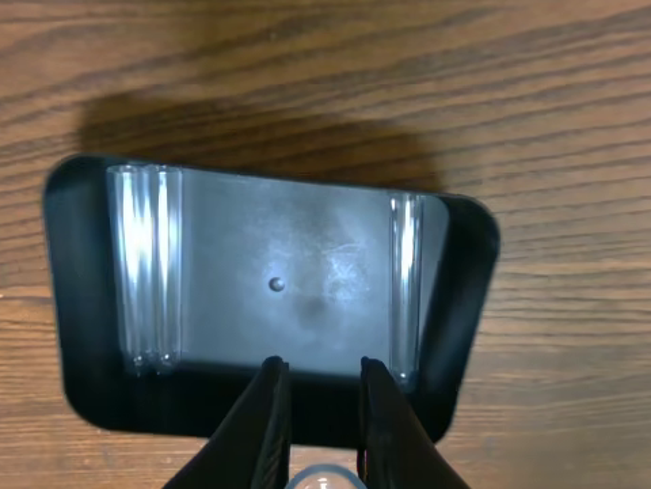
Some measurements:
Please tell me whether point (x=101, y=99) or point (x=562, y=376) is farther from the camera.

Point (x=562, y=376).

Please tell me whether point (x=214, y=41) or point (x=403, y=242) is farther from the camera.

Point (x=403, y=242).

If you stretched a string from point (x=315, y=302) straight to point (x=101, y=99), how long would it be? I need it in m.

Approx. 0.140 m.

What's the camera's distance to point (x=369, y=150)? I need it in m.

Approx. 0.209 m.

